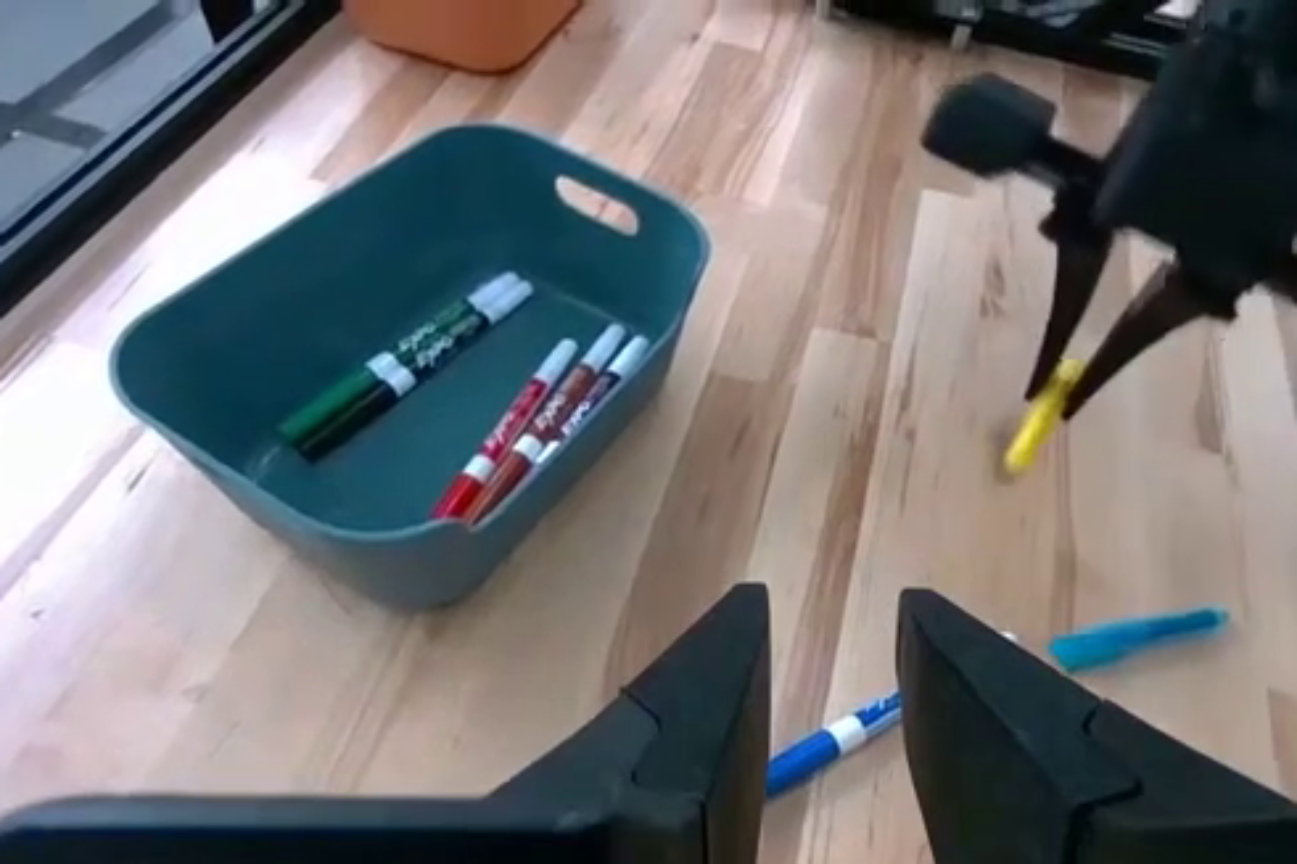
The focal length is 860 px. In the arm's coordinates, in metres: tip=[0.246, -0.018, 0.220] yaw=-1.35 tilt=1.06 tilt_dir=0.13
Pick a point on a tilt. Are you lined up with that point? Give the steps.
Tilt: pixel (1044, 426)
Where the gripper would land if lowered vertically: below the picture
Offset right in the picture ≈ 0.137 m
Offset up in the picture ≈ 0.207 m
Picture right, in the arm's axes = (cos(yaw), sin(yaw)) = (cos(-1.35), sin(-1.35)) = (0.219, -0.976)
Picture up, in the arm's axes = (-sin(yaw), cos(yaw)) = (0.976, 0.219)
Move = offset right × picture right + offset up × picture up = 0.137 × (0.219, -0.976) + 0.207 × (0.976, 0.219) = (0.232, -0.088) m
Target = tip + move = (0.246, -0.018) + (0.232, -0.088) = (0.478, -0.106) m
Distance to move = √(0.232² + (-0.088)²) = 0.248 m
Lined up (within 0.02 m)? 0.248 ≥ 0.02, so no
